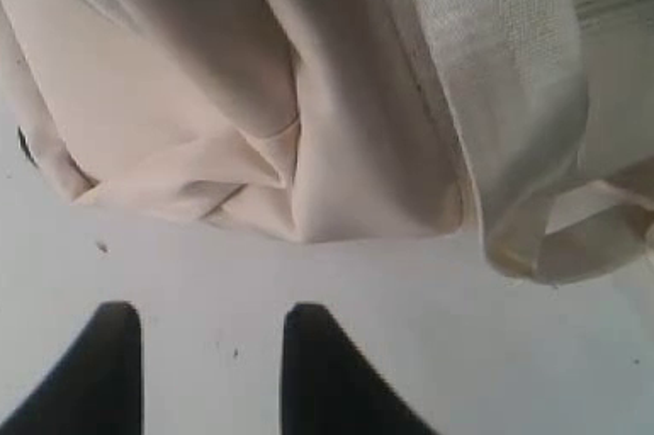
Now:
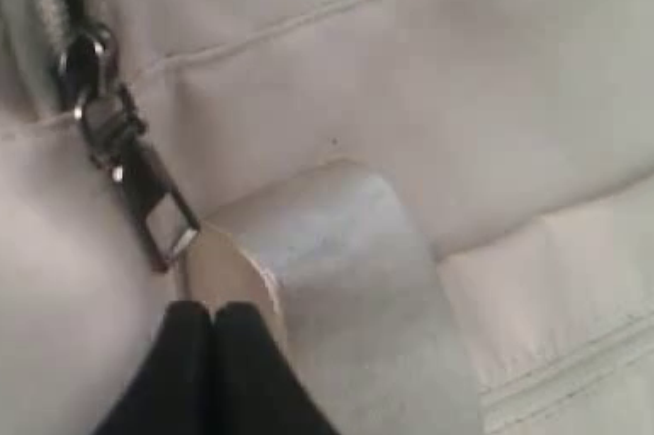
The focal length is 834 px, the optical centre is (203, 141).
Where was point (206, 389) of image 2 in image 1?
on the gripper
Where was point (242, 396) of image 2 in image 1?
on the gripper
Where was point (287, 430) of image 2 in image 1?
on the gripper
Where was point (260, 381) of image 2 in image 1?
on the gripper
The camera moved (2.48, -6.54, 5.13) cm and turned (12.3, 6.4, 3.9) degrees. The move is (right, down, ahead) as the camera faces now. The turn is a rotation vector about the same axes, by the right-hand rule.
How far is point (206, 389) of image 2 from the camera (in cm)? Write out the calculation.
In image 1: it moves with the camera, so can't triangulate
Depth by eye: about 9.2 cm
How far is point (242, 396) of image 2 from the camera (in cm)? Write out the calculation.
In image 1: it moves with the camera, so can't triangulate
Depth by eye: about 8.9 cm
